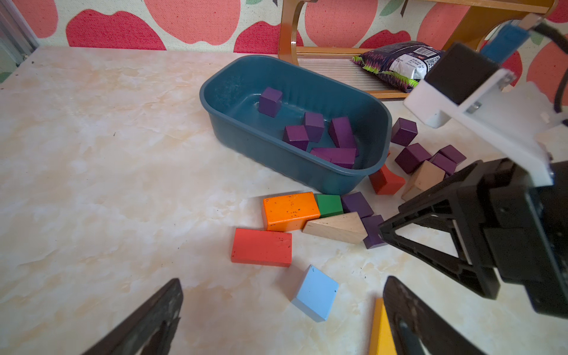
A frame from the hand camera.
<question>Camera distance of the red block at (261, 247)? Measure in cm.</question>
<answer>roughly 19.9 cm</answer>
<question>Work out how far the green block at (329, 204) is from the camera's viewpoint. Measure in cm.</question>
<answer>roughly 23.8 cm</answer>
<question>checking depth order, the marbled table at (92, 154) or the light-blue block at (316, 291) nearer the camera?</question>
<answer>the light-blue block</answer>
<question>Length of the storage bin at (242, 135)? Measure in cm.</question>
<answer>roughly 24.0 cm</answer>
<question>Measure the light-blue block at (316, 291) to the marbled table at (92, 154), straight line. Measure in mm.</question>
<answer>roughly 307 mm</answer>
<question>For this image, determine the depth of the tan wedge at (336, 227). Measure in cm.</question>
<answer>roughly 20.7 cm</answer>
